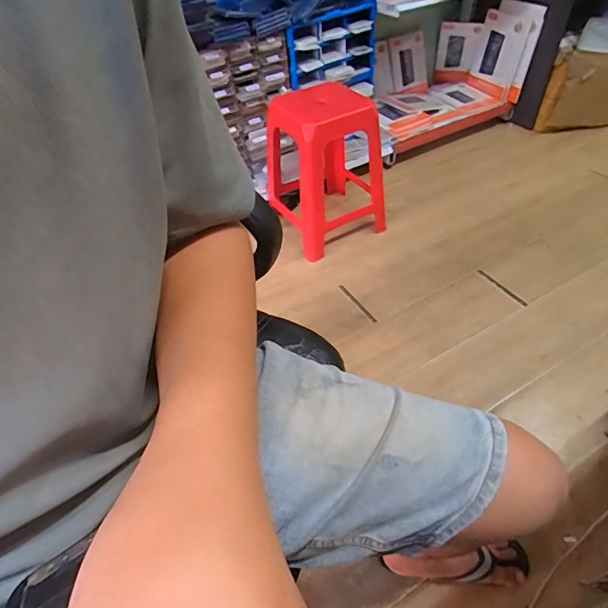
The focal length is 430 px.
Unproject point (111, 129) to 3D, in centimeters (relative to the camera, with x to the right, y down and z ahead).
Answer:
(-9.3, -8.4, 20.6)

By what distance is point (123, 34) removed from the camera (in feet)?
0.644

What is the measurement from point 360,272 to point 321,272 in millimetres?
128

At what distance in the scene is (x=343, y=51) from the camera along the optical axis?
1.565 meters

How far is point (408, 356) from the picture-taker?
3.824 feet

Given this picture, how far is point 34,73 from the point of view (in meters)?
0.176

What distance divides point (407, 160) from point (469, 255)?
58.9 centimetres

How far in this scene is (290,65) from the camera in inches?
56.94

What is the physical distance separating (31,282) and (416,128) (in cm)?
173.6

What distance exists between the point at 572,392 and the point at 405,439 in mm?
813

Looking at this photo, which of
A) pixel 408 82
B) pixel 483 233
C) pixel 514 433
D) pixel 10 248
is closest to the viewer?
pixel 10 248

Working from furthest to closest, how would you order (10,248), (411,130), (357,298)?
(411,130), (357,298), (10,248)

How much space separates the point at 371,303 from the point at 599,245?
75.8 cm

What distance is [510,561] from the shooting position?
771 millimetres

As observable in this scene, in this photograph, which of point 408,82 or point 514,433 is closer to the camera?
point 514,433

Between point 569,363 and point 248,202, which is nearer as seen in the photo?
point 248,202

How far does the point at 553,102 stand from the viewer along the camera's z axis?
5.780 ft

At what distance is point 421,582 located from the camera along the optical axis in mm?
801

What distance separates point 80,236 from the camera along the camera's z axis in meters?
0.208

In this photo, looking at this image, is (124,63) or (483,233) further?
(483,233)

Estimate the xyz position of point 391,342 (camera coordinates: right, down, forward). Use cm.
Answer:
(24.5, 10.8, 119.6)

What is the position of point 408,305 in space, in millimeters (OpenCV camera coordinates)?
(310, 5, 1276)

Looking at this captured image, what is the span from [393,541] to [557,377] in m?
0.828
